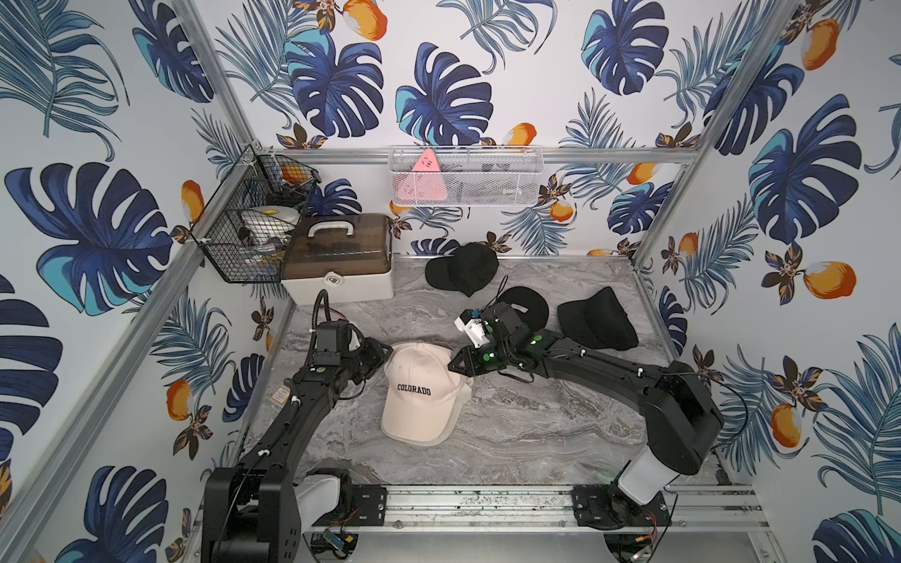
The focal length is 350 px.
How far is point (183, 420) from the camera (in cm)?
71.2
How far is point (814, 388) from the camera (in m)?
0.643
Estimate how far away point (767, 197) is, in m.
0.746
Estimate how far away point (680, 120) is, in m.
0.897
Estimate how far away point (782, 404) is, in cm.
70.7
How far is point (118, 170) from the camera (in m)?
0.572
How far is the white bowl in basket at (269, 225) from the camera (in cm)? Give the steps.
Edge pixels: (243, 225), (295, 225)
Physical span ≈ 12.3 cm
Span in pixels = 295 - 243 = 52 px
Distance from the camera = focal length · physical span / span in pixels = 350 · 12.3 / 52 = 82.8 cm
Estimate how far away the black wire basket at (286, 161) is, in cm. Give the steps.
Edge pixels: (250, 145), (321, 177)
Physical span ≈ 19.5 cm
Span in pixels = √((321 - 250)² + (177 - 145)²) = 78 px
Distance from the camera = focal length · physical span / span in pixels = 350 · 19.5 / 78 = 87.5 cm
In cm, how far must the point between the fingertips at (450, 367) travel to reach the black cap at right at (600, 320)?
49.4
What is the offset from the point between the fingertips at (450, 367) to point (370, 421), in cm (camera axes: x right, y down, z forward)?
-20.3, 14.6, 5.4
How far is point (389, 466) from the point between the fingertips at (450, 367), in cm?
26.9
